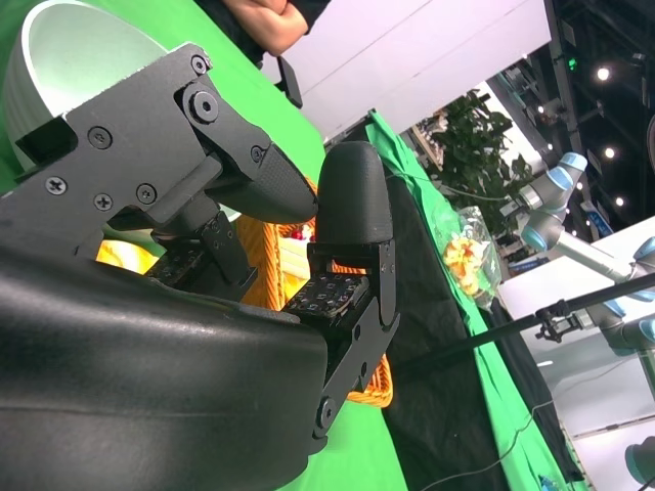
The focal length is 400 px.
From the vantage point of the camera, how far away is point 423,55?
8.603 ft

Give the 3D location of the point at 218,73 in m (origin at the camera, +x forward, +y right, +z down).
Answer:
(0.678, -0.198, -0.295)

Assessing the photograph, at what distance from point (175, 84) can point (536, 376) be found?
1.397 m

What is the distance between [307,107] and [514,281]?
5.778 ft

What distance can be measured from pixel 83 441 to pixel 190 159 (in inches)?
1.95

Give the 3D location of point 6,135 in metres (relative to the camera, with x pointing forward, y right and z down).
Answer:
(0.304, -0.253, -0.085)

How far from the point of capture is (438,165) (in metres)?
3.427

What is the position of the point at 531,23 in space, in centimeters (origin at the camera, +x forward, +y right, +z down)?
(257.8, 130.2, -145.9)

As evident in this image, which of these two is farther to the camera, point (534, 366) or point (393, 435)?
point (534, 366)

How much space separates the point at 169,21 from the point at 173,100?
0.678 m

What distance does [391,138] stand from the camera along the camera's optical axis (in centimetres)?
129.2

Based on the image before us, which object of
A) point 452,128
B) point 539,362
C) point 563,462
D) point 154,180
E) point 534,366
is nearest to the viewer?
point 154,180

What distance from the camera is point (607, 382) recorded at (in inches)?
62.32

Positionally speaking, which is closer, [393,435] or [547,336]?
[393,435]

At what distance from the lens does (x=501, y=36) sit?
261.0 cm

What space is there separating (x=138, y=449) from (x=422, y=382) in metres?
0.936

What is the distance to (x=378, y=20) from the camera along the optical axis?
2405 mm

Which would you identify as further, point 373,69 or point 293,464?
point 373,69

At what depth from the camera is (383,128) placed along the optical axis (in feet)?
4.326

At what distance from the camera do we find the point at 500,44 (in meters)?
2.652

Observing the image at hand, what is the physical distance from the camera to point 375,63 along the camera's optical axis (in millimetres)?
2606

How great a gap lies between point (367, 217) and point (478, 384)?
2.779 ft

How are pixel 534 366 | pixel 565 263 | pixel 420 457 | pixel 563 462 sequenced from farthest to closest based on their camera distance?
pixel 565 263
pixel 534 366
pixel 563 462
pixel 420 457
